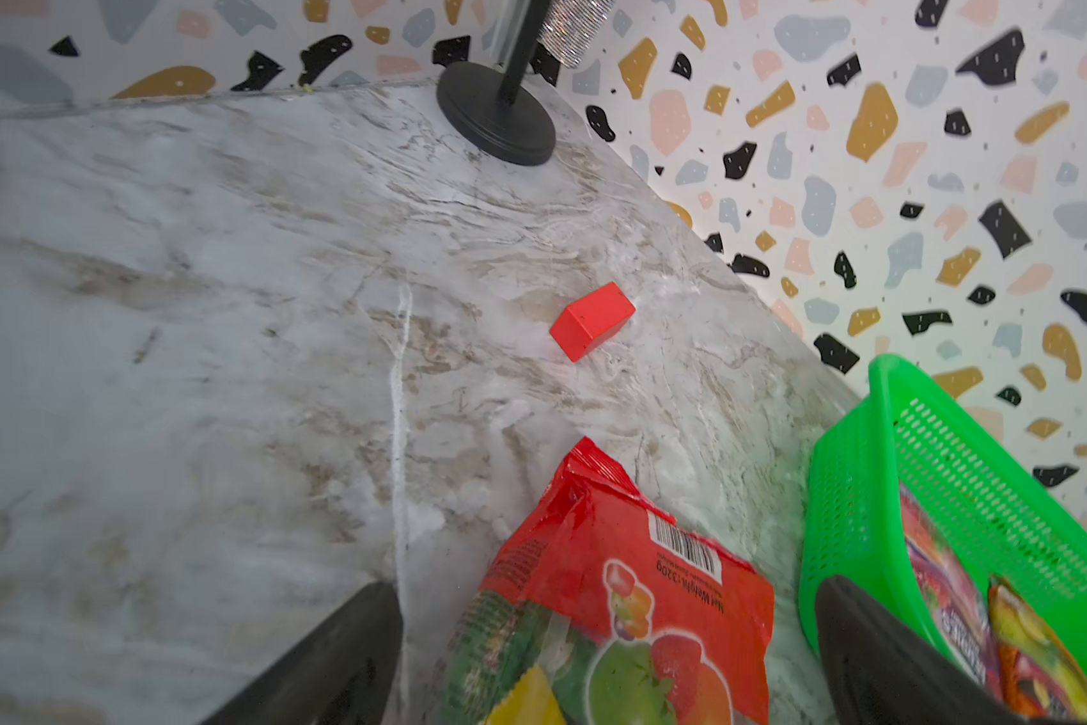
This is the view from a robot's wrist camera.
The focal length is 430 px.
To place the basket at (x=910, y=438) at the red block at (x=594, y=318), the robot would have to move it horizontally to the left in the image.
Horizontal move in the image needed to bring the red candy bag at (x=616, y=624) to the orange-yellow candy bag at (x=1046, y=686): right.
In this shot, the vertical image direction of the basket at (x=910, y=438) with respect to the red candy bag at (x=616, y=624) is up.
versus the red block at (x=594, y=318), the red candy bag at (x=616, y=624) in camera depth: closer
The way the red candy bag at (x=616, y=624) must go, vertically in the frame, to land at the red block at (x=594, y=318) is up.
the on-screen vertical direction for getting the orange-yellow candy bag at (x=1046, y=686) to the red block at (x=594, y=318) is up
